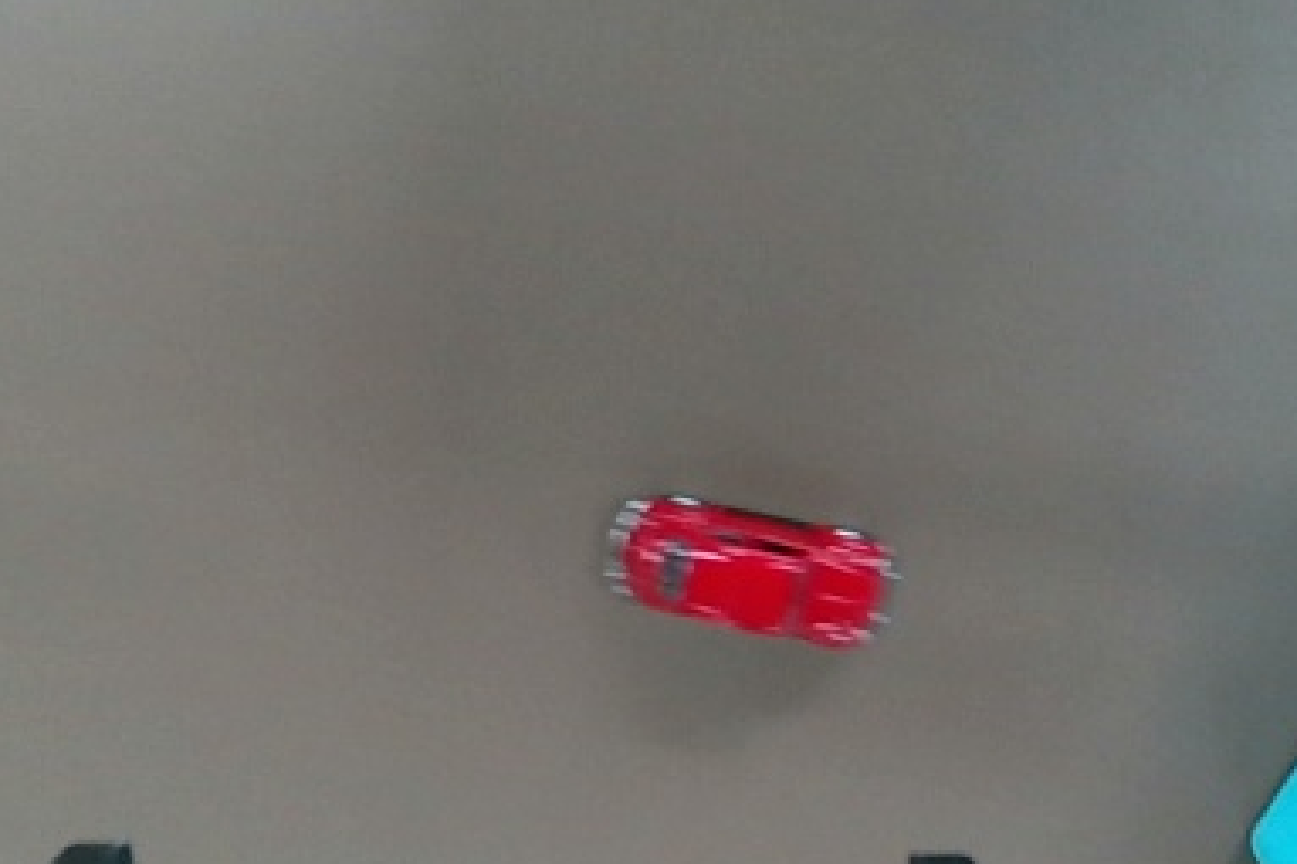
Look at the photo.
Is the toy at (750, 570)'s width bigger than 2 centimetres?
yes
